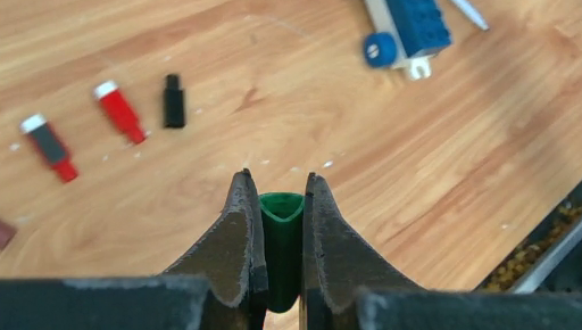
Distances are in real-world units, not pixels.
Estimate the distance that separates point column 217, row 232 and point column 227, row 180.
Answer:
219 millimetres.
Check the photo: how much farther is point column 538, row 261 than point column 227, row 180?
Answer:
104 millimetres.
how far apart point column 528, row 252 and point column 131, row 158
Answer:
333 millimetres.
